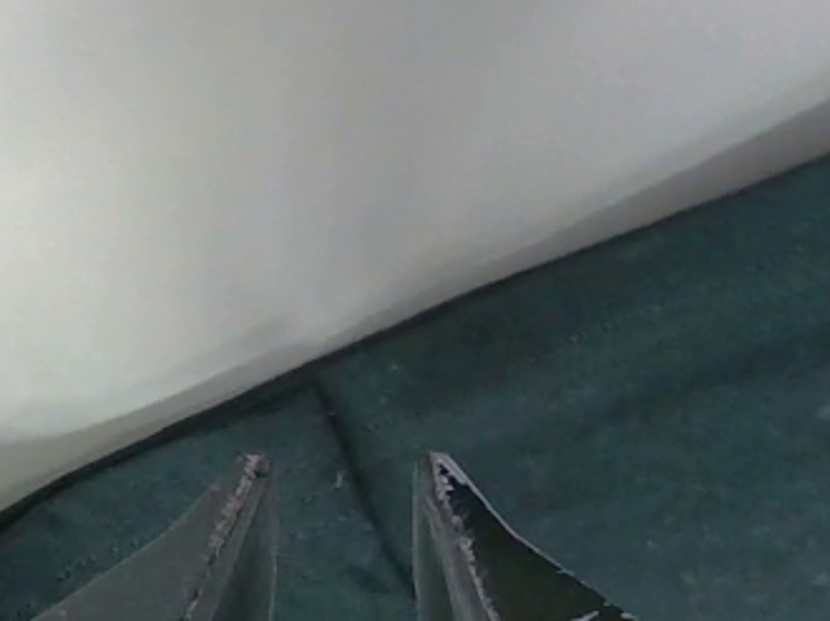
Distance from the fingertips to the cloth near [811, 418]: 8.3 cm.
